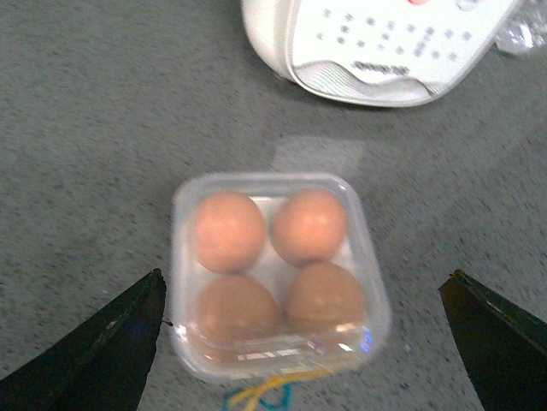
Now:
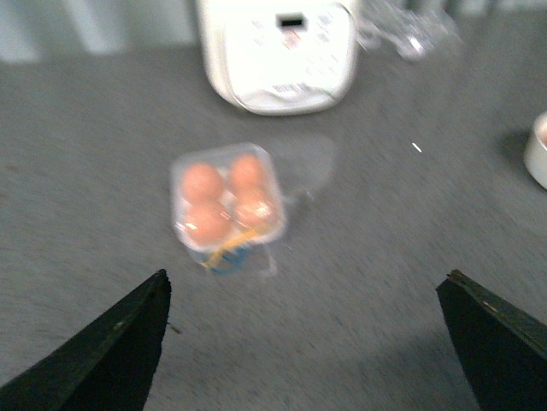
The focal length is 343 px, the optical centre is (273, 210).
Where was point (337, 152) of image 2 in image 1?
[416, 177]
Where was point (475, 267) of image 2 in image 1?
out of view
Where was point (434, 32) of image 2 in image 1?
[545, 17]
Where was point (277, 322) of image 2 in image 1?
out of view
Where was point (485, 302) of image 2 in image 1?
on the gripper
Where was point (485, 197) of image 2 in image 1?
out of view
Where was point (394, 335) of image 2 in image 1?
out of view
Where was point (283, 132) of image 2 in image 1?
[339, 127]
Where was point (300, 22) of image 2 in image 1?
out of view
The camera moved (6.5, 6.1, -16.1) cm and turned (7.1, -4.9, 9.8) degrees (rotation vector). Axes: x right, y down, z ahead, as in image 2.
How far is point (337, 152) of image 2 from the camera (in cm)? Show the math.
In image 1: (416, 177)
Lens distortion: small
Corrected for the turn = (416, 177) rotated by (-7.1, 4.9, -9.8) degrees = (446, 192)
Parallax in x = 446 − 337 = 109 px
Pixels from centre = 446 − 273 = 173 px
Depth = (focal length × move right − pixels from centre × move ahead) / parallax = (343 × 6.5 − 173 × (-16.1)) / 109 = (2229.5 − (-2785.3)) / 109 = 5014.8 / 109 = 46.0 cm
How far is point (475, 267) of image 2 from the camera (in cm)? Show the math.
In image 1: out of view, so can't triangulate
Depth ≈ 33.7 cm
